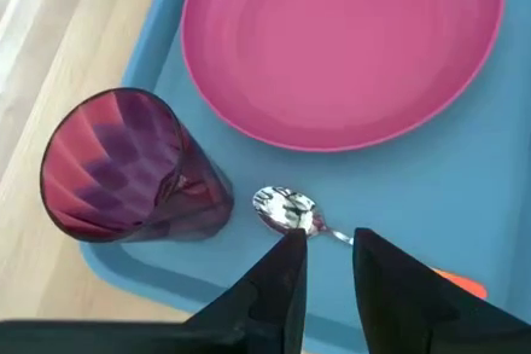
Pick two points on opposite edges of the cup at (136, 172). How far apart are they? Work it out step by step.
Physical size ≈ 9.1 cm
Opposite edges: (135, 88), (137, 240)
Size in the image = √((137 - 135)² + (240 - 88)²) = 152 px
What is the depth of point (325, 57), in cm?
33.5
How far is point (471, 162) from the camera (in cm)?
29.2
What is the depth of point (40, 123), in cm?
40.0
